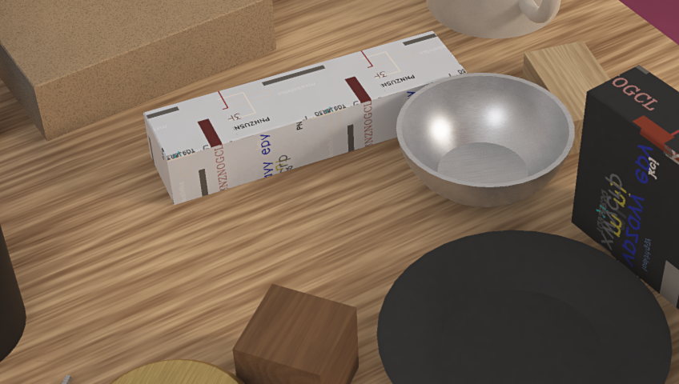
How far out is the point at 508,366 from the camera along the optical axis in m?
0.657

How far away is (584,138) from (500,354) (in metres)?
0.123

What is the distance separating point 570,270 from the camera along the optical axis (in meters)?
0.693

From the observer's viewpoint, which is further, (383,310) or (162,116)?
(162,116)

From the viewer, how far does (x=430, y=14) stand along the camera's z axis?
0.888m

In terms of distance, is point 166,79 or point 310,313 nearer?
point 310,313

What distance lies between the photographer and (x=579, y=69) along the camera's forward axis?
79.6cm

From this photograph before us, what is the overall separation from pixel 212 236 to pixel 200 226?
0.011 metres

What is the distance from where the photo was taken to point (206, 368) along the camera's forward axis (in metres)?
0.623

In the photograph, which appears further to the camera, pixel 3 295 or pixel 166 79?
pixel 166 79

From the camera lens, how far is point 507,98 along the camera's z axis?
778 millimetres

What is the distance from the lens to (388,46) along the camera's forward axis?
2.635 ft

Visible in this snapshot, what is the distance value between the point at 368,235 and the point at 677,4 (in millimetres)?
1680

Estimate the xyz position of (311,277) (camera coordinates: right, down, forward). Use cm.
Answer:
(-1.5, 4.6, 71.2)

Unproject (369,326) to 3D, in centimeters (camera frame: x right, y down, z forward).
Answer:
(1.6, 7.1, 68.5)

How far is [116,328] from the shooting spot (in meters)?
0.690

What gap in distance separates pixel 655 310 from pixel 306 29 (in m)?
0.330
